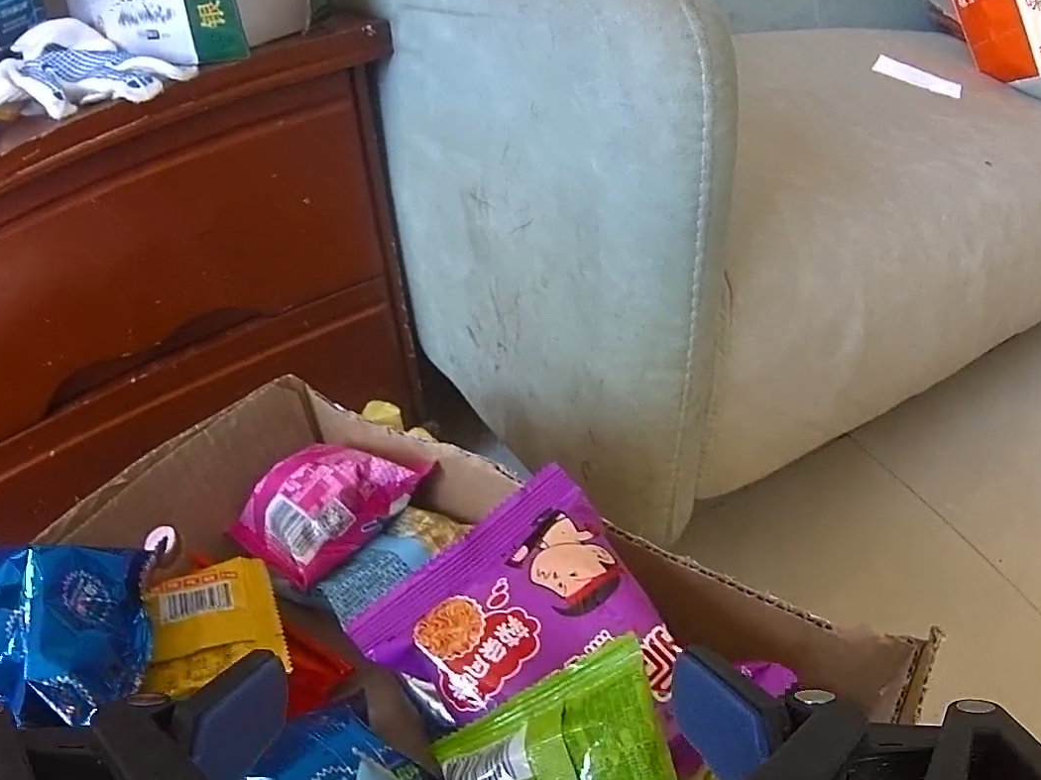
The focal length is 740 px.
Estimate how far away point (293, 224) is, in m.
0.553
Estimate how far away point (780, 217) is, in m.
0.431
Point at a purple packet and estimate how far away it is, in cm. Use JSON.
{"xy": [511, 611], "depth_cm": 22.4}
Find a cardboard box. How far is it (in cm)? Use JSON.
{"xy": [243, 452], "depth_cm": 32.5}
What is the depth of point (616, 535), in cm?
25.8
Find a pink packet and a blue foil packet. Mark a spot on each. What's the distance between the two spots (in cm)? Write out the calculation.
Pink packet: at (322, 501), depth: about 29.2 cm
Blue foil packet: at (35, 640), depth: about 19.1 cm
Difference in the image plane: about 8.2 cm
Depth difference = 29.2 - 19.1 = 10.1 cm
Distance = sqrt(difference in the image plane^2 + depth difference^2) = sqrt(8.2^2 + 10.1^2) = 13.0 cm
